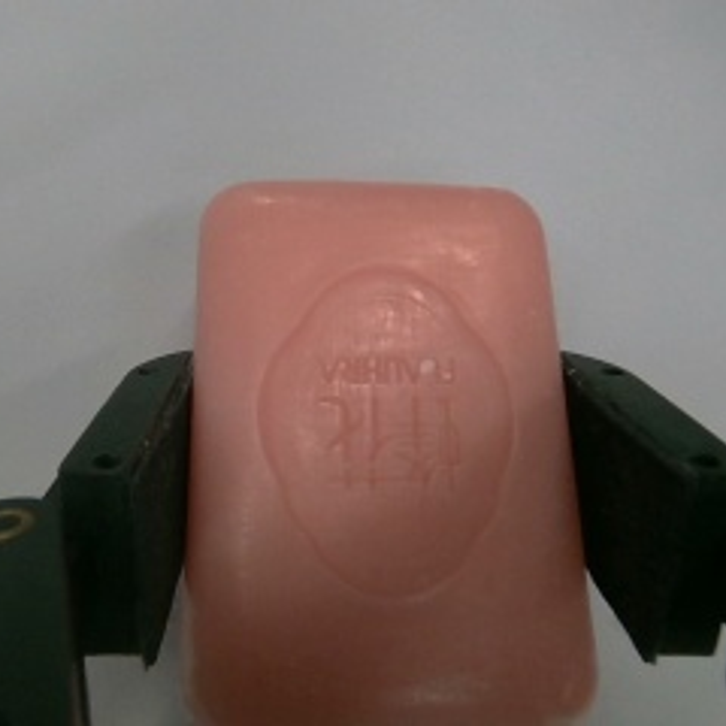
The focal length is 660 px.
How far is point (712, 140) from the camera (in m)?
0.14
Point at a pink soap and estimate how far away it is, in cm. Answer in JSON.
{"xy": [388, 588], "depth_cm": 7.7}
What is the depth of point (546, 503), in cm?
8.2
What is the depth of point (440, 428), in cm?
8.1
